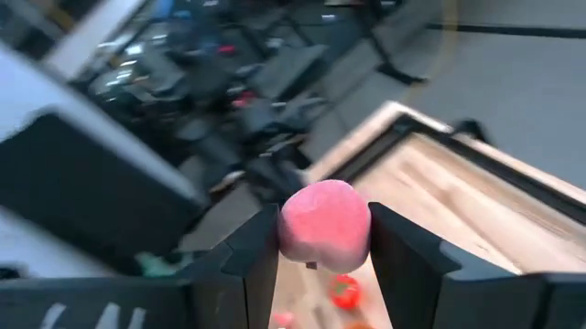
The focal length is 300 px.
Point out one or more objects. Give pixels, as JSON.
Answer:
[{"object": "pink fruit", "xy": [324, 227]}]

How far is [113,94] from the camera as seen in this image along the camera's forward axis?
10.772 ft

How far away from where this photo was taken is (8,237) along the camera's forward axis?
94.00 inches

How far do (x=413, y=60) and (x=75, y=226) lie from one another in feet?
11.077

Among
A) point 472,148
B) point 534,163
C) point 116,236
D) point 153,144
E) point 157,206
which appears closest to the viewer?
point 472,148

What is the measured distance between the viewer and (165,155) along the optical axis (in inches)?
141.18

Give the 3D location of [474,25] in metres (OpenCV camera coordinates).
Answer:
(1.417, -1.132, 2.368)

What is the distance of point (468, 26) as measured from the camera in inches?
95.17

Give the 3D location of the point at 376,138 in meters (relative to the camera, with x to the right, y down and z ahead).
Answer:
(0.202, -0.069, 0.768)

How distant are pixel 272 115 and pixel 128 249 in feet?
10.150

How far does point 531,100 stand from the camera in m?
1.579

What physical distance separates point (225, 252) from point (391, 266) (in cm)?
4.6

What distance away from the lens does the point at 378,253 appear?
0.091m

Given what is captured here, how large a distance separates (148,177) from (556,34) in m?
3.552

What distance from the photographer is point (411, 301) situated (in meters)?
0.072

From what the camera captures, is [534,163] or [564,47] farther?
[564,47]

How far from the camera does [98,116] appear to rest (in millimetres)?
3187

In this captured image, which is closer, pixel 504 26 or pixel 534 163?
pixel 534 163
